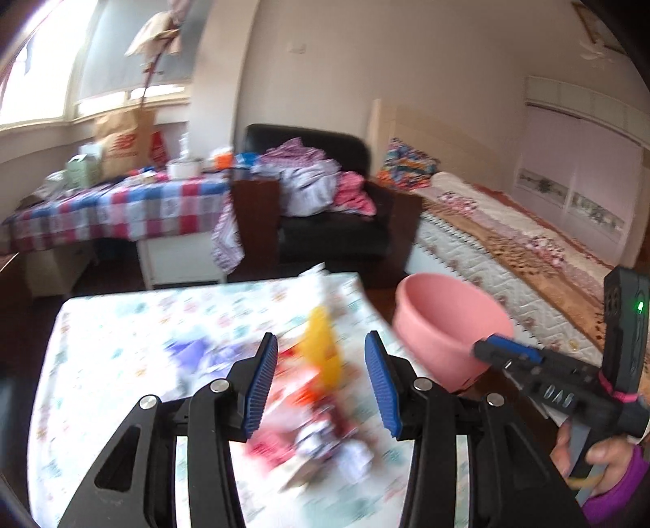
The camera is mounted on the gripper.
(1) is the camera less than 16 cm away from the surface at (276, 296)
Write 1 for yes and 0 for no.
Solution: 0
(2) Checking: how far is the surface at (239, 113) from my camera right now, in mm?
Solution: 1240 mm
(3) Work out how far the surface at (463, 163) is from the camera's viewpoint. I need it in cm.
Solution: 192.4 cm
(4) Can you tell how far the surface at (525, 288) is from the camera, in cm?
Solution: 73.1 cm
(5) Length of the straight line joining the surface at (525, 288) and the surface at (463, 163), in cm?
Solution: 172.0 cm
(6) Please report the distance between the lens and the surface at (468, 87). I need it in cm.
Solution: 157.4 cm
